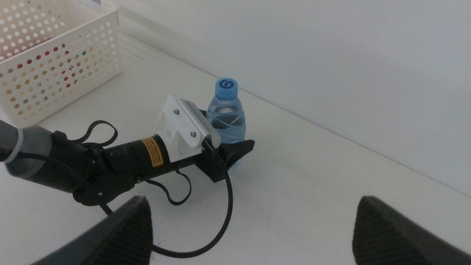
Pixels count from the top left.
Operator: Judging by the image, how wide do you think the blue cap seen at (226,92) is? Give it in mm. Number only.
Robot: 28
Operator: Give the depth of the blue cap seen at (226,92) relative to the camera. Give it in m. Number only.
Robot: 0.432
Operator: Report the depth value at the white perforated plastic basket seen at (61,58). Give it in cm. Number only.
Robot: 55.5
